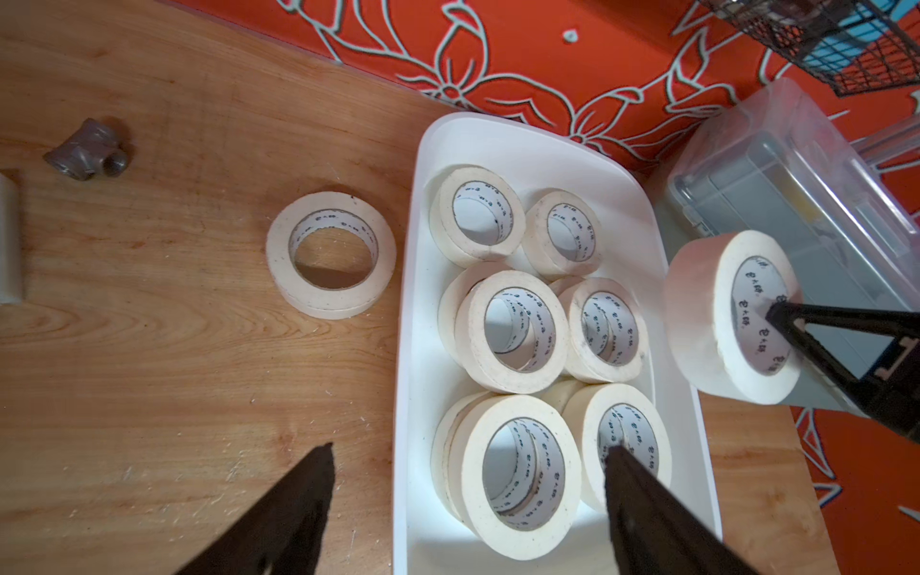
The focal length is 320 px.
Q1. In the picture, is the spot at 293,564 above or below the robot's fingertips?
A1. below

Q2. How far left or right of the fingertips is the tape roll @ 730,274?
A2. right 7.4 inches

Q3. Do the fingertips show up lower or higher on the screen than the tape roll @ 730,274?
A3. lower

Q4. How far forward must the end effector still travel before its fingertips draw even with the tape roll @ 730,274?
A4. 5.6 inches

